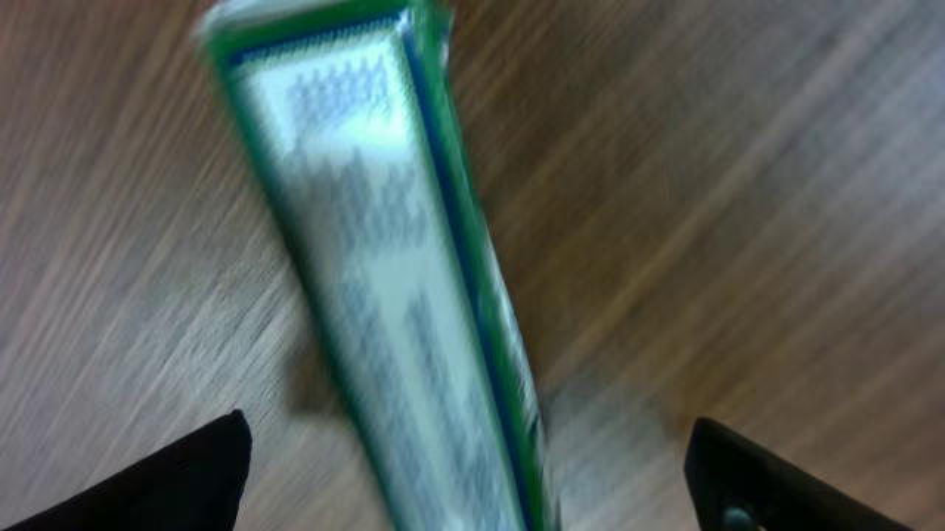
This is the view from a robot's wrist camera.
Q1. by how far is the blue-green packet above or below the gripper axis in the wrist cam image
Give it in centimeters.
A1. Nudge it 6.7cm up.

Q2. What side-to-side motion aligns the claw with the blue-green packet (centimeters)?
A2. Looks like 2.3cm to the left.

